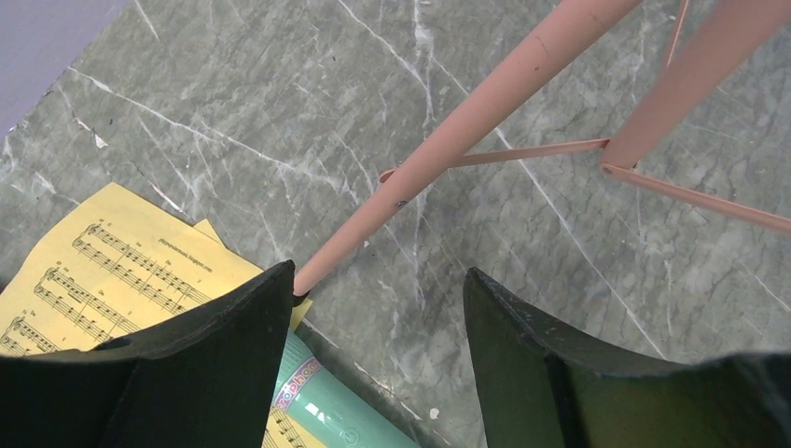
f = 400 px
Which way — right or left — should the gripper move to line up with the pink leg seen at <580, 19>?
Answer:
Right.
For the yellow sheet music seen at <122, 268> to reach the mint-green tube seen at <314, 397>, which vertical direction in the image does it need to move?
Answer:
Down.
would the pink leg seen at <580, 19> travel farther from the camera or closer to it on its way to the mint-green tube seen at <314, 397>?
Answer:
Farther.
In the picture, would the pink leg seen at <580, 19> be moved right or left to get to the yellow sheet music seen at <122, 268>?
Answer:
Left.
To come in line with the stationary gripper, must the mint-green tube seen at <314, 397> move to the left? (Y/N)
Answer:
N.
